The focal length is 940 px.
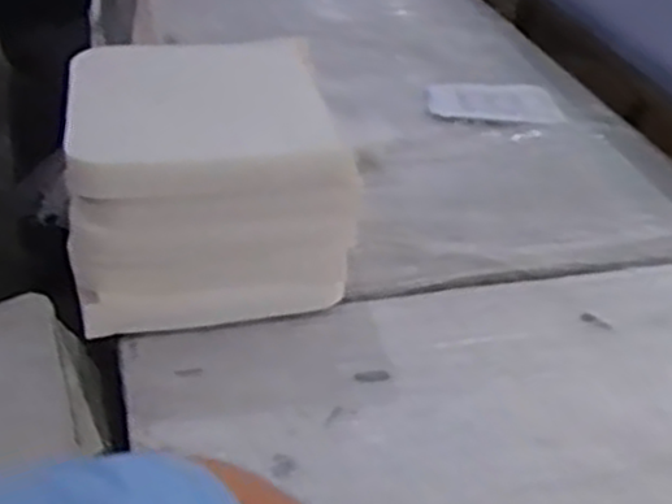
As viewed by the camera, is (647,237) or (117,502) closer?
(117,502)

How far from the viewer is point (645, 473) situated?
125.0 centimetres

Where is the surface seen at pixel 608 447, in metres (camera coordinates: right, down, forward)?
(0.369, 0.264, 1.283)

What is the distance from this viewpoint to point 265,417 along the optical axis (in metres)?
1.31

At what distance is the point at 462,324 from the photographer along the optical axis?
4.985 ft

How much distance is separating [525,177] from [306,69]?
0.53 meters

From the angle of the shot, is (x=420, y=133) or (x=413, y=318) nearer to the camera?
(x=413, y=318)

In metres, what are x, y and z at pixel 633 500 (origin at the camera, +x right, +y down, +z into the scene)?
(0.379, 0.317, 1.211)

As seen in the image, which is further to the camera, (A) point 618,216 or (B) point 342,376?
(A) point 618,216

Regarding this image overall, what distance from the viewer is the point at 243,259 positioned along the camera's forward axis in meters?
1.43

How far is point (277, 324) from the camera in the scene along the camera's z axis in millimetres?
1468

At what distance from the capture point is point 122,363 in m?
1.44

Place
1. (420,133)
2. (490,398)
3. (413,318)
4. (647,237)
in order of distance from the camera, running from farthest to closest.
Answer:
(420,133) > (647,237) > (413,318) > (490,398)

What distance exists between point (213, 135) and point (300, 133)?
166 millimetres

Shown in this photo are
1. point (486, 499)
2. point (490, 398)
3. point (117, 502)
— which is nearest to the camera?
point (117, 502)

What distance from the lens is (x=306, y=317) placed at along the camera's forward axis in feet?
4.86

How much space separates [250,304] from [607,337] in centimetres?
56.6

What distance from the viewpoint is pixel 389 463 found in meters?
1.26

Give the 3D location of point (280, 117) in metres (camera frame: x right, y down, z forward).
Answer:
(-0.106, -0.255, 1.786)

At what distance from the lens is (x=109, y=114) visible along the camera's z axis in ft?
5.62

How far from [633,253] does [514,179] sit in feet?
1.10

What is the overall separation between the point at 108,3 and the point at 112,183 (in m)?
1.10

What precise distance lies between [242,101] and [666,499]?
3.295 ft
